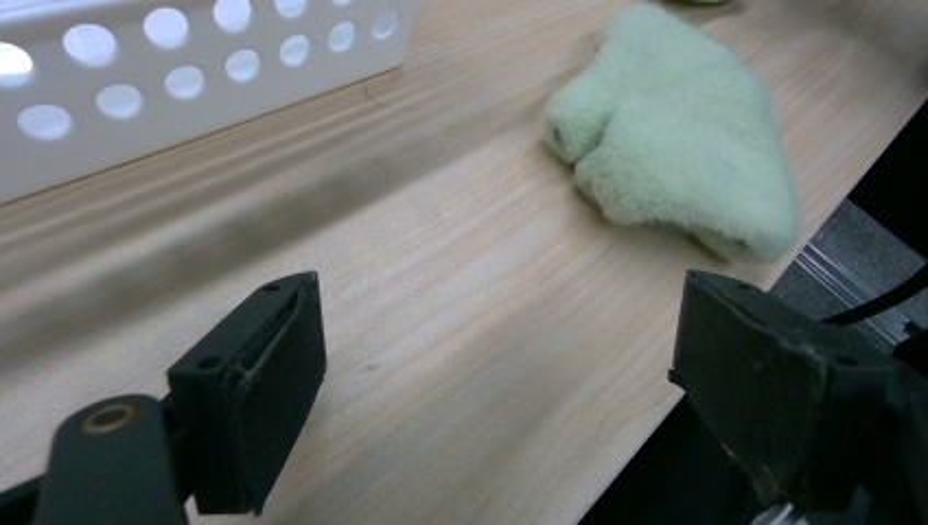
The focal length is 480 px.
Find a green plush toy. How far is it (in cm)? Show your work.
Position in the image: (662, 127)
Endpoints: (587, 68), (796, 237)
Size in pixels = sqrt((796 - 587)^2 + (237 - 68)^2) = 269 px
True size ≈ 8.7 cm
Depth = focal length * true size / size in pixels = 480 * 8.7 / 269 = 15.5 cm
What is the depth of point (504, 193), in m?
0.153
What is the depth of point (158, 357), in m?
0.105
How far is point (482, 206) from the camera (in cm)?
14.8
